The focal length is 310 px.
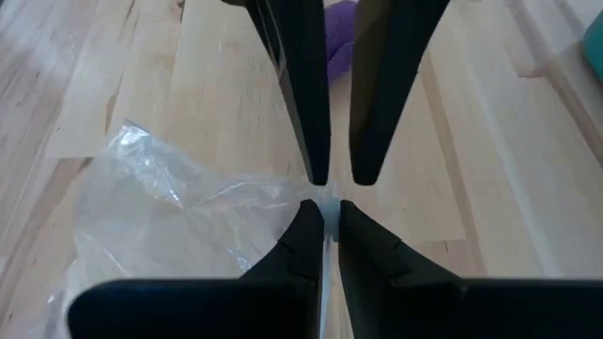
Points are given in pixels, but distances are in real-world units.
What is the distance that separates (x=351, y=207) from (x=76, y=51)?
1.023ft

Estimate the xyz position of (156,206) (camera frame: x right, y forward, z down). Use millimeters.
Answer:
(-102, 215, 28)

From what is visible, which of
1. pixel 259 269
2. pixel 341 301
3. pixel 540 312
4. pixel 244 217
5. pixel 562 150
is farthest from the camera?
pixel 562 150

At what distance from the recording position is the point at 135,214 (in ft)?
0.697

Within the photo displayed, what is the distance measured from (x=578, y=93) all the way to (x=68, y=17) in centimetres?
47.9

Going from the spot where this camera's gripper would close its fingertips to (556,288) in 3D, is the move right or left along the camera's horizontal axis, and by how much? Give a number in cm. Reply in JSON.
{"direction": "right", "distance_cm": 1.8}

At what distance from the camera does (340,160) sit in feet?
0.758

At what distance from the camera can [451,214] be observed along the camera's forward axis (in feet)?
0.697

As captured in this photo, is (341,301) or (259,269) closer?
(259,269)

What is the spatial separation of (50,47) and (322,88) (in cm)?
32.5

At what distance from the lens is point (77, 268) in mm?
194

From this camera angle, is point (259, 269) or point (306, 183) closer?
point (259, 269)

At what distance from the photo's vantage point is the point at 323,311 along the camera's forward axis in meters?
0.184

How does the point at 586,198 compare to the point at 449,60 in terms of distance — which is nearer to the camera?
the point at 586,198

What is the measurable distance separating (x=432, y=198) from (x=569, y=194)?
3.96 inches

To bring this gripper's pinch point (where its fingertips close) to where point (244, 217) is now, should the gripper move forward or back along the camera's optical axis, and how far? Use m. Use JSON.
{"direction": "forward", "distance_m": 0.102}

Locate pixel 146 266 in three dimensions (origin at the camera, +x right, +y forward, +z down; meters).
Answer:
(-0.100, 0.196, 0.064)

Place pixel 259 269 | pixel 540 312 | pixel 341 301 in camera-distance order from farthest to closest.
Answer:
1. pixel 341 301
2. pixel 259 269
3. pixel 540 312

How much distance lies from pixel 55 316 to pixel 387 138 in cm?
21.9

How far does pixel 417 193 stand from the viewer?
219 mm

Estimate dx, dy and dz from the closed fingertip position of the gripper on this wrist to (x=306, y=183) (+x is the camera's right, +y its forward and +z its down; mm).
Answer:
(-6, 114, -7)

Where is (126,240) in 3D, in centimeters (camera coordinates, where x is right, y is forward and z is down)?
(-11.7, 20.4, 5.0)

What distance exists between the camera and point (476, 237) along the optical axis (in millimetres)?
205

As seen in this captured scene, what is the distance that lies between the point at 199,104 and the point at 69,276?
15.1cm

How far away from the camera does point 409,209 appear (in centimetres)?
21.4

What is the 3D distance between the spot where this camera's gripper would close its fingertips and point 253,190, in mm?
120

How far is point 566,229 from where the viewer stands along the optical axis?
0.207 meters
